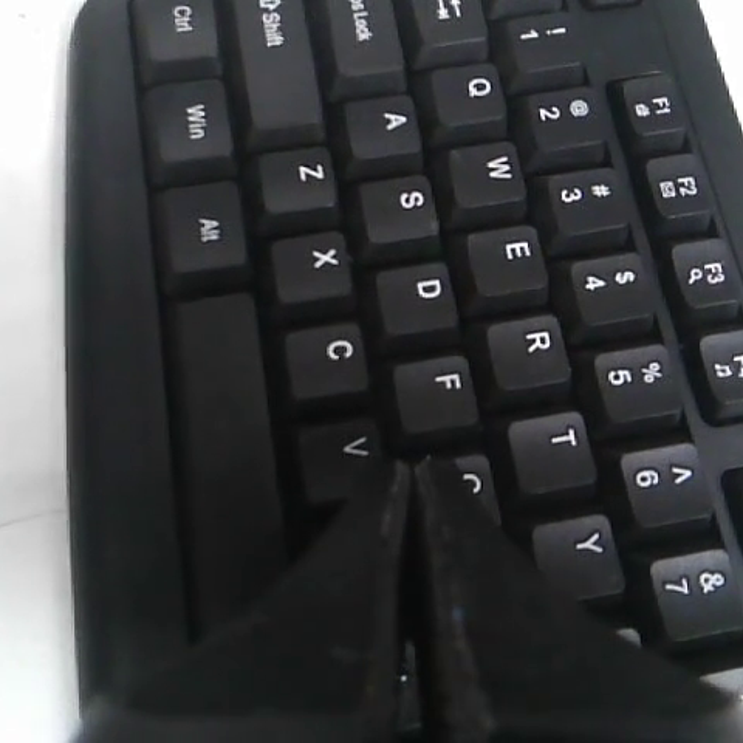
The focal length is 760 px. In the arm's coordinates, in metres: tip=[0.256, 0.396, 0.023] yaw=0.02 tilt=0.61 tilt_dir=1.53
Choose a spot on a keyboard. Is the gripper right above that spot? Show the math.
Keyboard: pixel (462, 231)
Spot straight below the gripper: (404, 554)
Error right in the image ≈ 0.010 m
Error up in the image ≈ 0.063 m
Image right, in the arm's axes = (cos(yaw), sin(yaw)) = (cos(0.02), sin(0.02)) = (1.000, 0.020)
Image up, in the arm's axes = (-sin(yaw), cos(yaw)) = (-0.020, 1.000)
Move = error right × image right + error up × image up = 0.010 × (1.000, 0.020) + 0.063 × (-0.020, 1.000) = (0.009, 0.063) m
Goal = tip + move = (0.256, 0.396) + (0.009, 0.063) = (0.265, 0.459) m
Length of the move = √(0.009² + 0.063²) = 0.064 m
Lined up (within 0.02 m)? 0.064 ≥ 0.02, so no
